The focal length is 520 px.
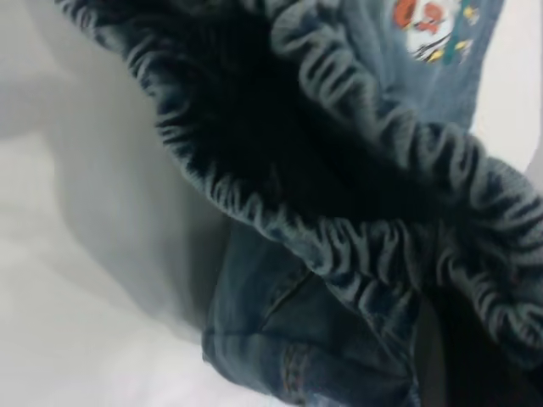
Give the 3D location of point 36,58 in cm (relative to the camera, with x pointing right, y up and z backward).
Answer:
(-8.7, 5.5, -19.0)

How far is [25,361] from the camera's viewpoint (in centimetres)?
23.7

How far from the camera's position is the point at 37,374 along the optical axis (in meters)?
0.243

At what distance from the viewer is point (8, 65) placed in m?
0.184

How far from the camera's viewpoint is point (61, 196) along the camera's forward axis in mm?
218

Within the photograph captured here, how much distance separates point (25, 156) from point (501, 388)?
0.184 m

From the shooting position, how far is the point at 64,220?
22.3 centimetres

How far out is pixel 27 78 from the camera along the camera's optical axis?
0.623 feet

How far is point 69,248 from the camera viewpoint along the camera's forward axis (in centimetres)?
23.0

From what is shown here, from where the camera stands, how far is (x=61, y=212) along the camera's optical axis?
22.1 cm

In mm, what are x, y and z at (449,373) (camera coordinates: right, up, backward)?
(29, -27, -88)

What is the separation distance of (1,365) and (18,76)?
0.127 m

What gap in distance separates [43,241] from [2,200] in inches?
0.99

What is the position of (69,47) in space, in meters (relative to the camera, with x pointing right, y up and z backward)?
(-0.077, 0.061, -0.196)

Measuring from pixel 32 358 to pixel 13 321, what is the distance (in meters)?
0.020

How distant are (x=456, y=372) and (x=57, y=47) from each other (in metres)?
0.176

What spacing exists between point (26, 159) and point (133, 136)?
0.150 feet

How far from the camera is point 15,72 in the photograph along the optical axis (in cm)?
18.6
